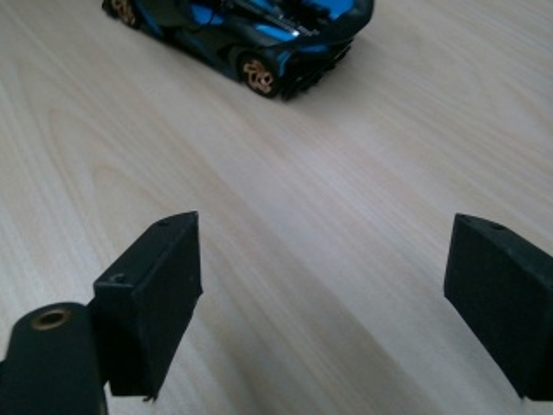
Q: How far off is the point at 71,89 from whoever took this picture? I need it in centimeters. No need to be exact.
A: 18
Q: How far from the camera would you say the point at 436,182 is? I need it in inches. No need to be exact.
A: 6
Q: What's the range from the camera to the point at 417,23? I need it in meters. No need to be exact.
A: 0.22
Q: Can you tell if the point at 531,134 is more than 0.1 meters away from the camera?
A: Yep.
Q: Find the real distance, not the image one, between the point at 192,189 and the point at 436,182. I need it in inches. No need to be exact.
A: 4
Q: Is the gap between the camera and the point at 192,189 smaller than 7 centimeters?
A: Nope.
